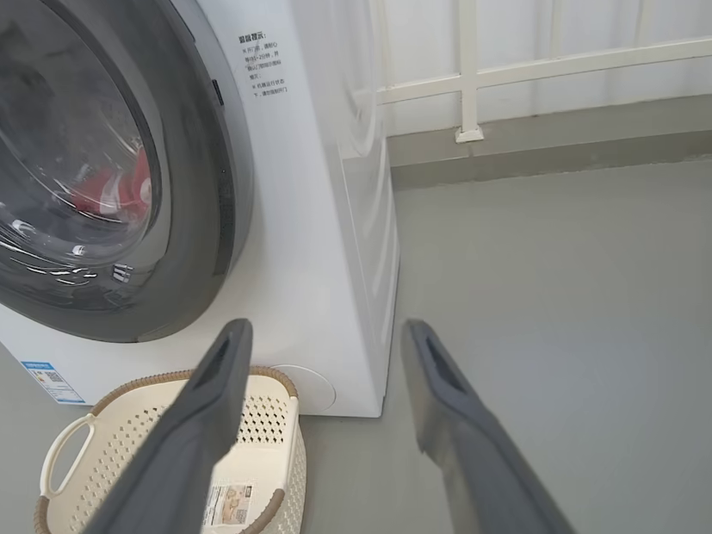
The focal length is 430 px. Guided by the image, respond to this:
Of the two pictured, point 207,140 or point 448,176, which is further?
point 448,176

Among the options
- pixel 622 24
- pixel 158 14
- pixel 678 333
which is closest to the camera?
pixel 158 14

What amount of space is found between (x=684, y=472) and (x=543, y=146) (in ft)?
2.465

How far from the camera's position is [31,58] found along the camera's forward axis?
0.372 m

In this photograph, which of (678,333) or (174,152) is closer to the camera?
(174,152)

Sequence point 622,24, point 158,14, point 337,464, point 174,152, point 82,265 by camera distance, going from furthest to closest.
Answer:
1. point 622,24
2. point 337,464
3. point 82,265
4. point 174,152
5. point 158,14

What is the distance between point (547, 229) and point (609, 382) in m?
0.376

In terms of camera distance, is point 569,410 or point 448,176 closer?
point 569,410

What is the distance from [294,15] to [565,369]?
0.549m

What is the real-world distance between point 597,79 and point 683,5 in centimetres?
21.5

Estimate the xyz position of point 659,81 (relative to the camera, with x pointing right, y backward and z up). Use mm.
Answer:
(754, -1105, 464)

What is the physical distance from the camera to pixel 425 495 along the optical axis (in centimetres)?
48.8

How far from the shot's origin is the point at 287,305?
458 mm

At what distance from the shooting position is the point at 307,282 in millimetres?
433

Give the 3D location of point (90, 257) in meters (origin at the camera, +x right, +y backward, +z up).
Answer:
(-0.308, -0.458, 0.010)

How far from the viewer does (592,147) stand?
100.5 cm

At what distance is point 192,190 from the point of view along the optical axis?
338mm

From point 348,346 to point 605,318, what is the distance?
16.50 inches

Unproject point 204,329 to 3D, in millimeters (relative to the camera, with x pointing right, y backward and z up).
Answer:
(-187, -502, -77)

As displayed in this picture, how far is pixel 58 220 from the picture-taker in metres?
0.492

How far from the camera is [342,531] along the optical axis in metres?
0.469

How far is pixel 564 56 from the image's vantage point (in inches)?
41.00

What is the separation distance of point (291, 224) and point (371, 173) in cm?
20.4
